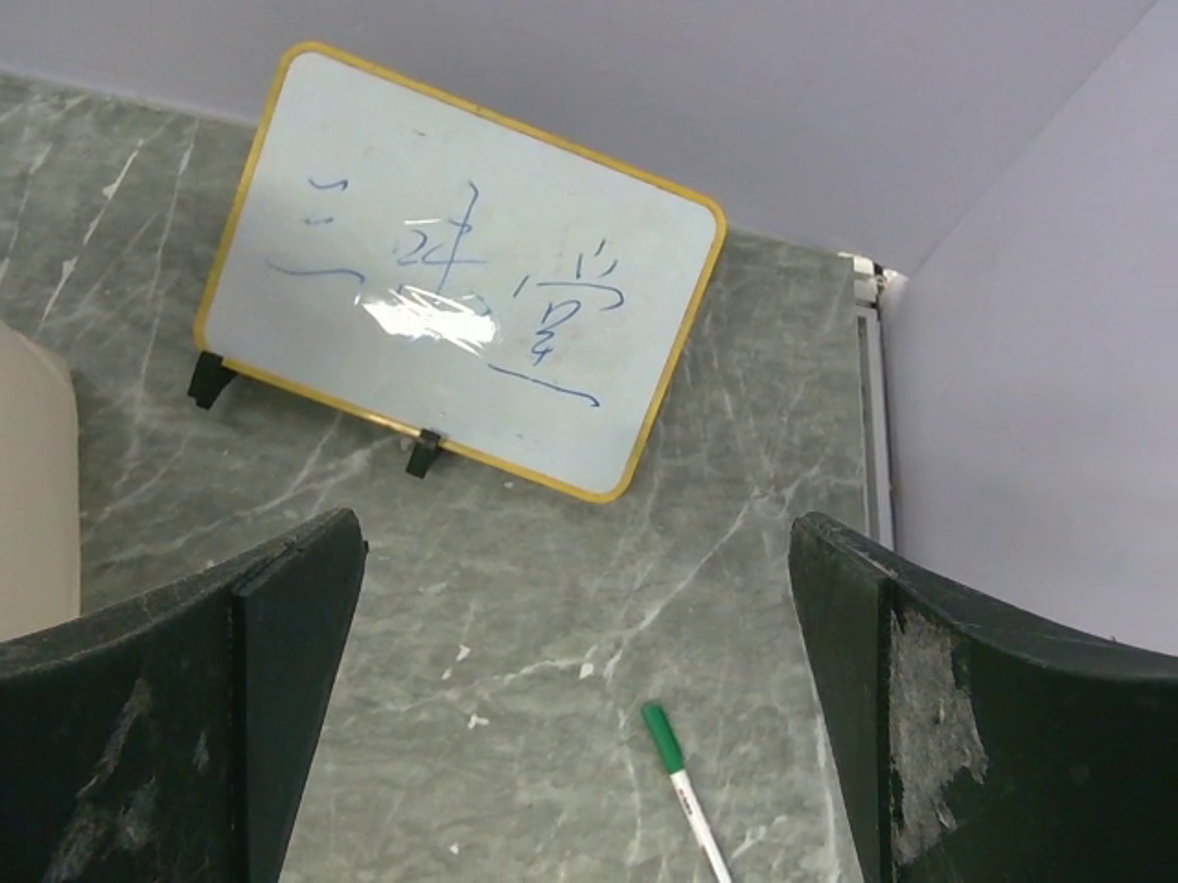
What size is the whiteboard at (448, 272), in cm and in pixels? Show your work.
True size: about 29.8 cm
Opposite edges: (238, 192), (675, 359)
Apparent size = sqrt((675 - 238)^2 + (359 - 192)^2) = 468 px
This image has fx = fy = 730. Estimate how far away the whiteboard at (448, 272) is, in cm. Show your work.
Depth = focal length * true size / apparent size = 730 * 29.8 / 468 = 46.5 cm
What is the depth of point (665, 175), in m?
0.603
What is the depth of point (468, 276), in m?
0.465
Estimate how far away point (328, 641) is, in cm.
13.1
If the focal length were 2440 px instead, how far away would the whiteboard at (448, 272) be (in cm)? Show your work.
Depth = focal length * true size / apparent size = 2440 * 29.8 / 468 = 155.4 cm
